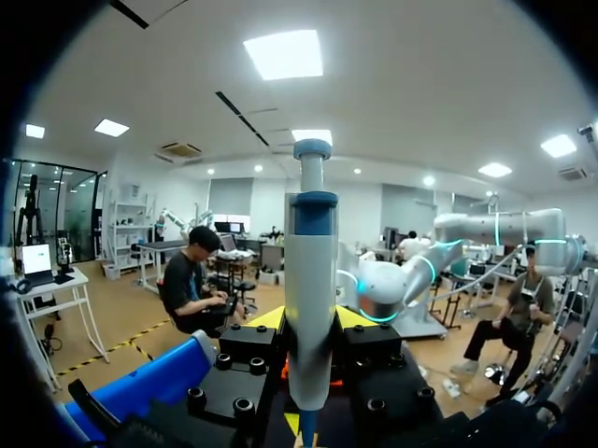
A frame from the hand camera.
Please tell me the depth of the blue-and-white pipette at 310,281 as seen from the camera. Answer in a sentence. The distance from the camera to the blue-and-white pipette at 310,281 is 0.09 m.
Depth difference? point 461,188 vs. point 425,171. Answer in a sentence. With point 425,171 set to zero depth, point 461,188 sits at 0.61 m.
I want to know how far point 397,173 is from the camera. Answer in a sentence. Along the camera's viewing axis, point 397,173 is 4.02 m out.
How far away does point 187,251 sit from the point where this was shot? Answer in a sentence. The z-distance from the camera to point 187,251 is 1.22 m.
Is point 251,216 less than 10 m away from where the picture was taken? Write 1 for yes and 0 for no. 1
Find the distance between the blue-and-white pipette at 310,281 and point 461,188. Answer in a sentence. The blue-and-white pipette at 310,281 and point 461,188 are 5.93 m apart.
